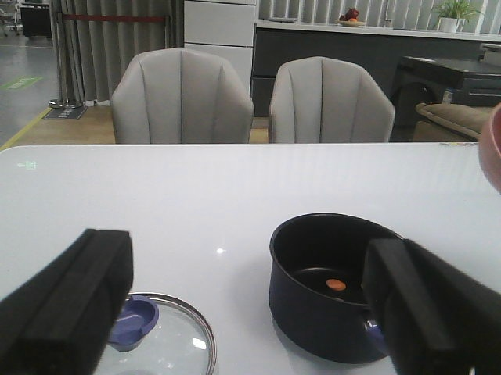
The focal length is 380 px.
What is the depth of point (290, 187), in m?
0.77
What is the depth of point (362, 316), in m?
0.36
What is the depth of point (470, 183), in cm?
85.2
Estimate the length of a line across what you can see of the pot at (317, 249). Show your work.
True size: about 17.4 cm
Edge pixels: (320, 356), (338, 214)
Apparent size = sqrt((338 - 320)^2 + (356 - 214)^2) = 143 px
